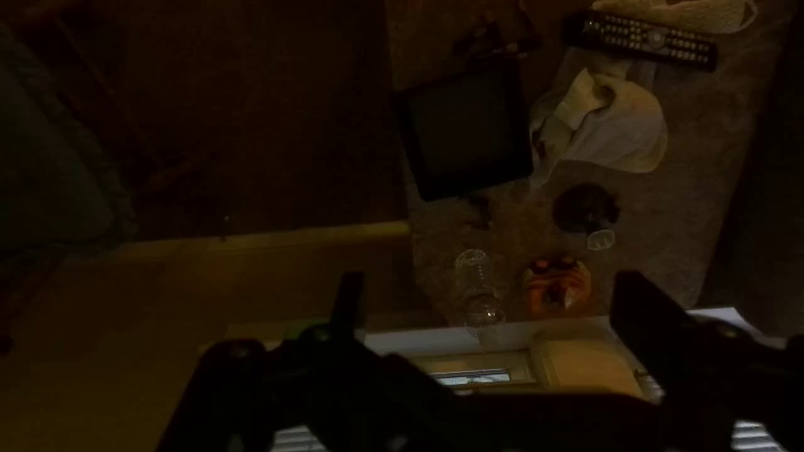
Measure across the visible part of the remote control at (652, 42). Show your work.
Actual span ~ 20.8 cm
Edge pixels: (563, 23), (717, 57)
Span in the image = sqrt((717 - 563)**2 + (57 - 23)**2) = 158 px
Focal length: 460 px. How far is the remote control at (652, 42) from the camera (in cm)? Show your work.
Distance from the camera = focal length * actual span / span in the image = 460 * 20.8 / 158 = 60.6 cm
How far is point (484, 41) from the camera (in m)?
0.61
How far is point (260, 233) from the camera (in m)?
1.44
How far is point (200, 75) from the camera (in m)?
1.17
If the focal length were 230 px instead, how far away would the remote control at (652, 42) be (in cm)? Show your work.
Distance from the camera = focal length * actual span / span in the image = 230 * 20.8 / 158 = 30.3 cm
